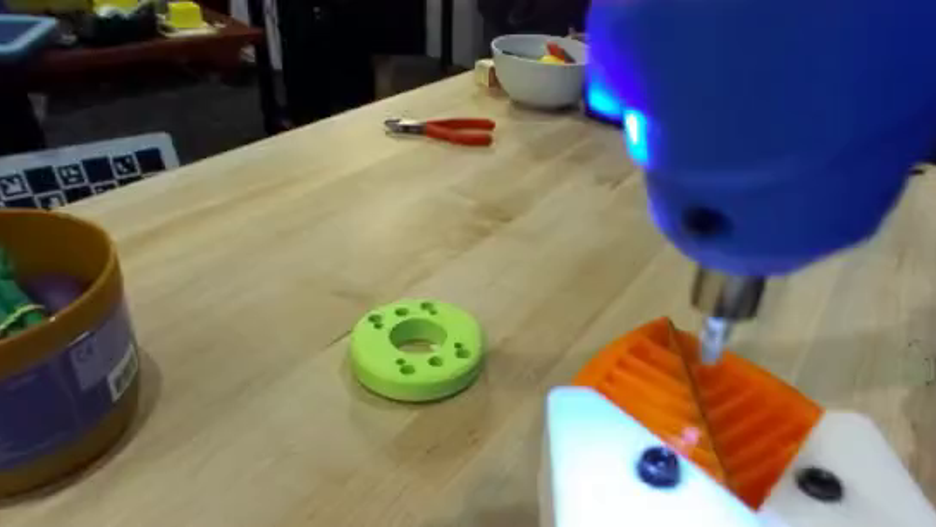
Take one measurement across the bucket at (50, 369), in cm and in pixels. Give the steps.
Physical span ~ 14.9 cm
Opposite edges: (56, 212), (56, 481)
Span in pixels = 481 - 212 = 269 px
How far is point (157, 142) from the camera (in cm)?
146.1
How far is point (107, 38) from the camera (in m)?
1.311
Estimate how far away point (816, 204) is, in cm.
8.0
